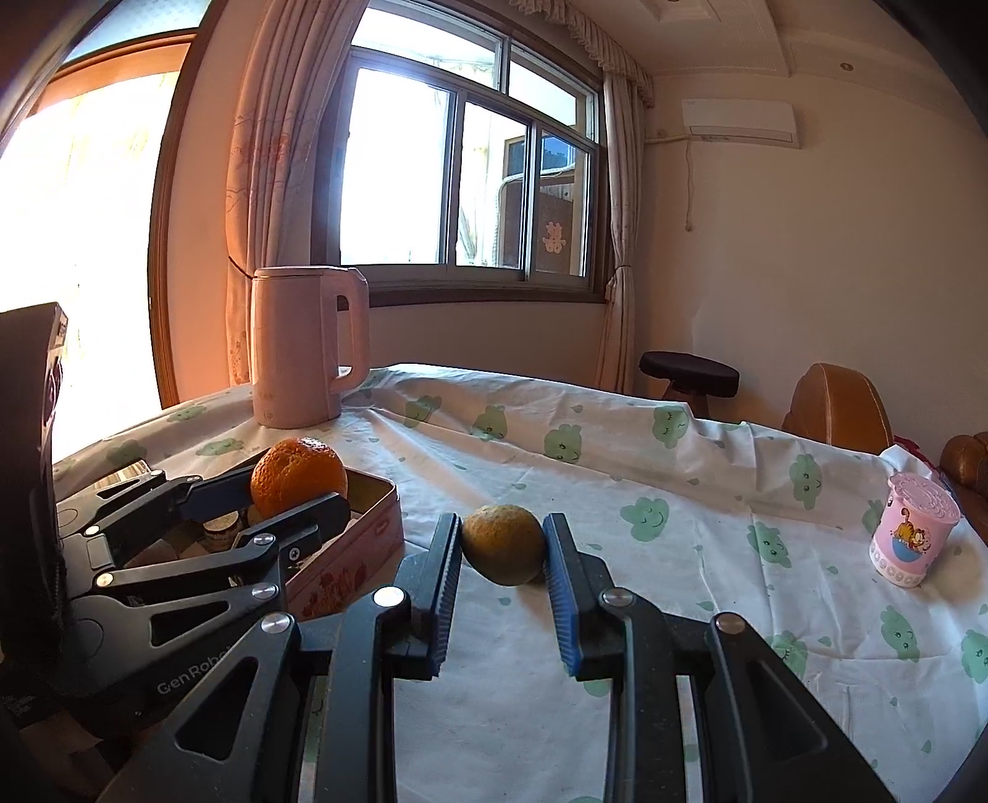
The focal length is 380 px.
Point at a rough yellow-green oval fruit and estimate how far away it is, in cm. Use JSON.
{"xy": [502, 543], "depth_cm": 10.5}
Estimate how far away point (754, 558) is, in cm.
25.3
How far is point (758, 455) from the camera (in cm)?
34.4
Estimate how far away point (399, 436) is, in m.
0.443
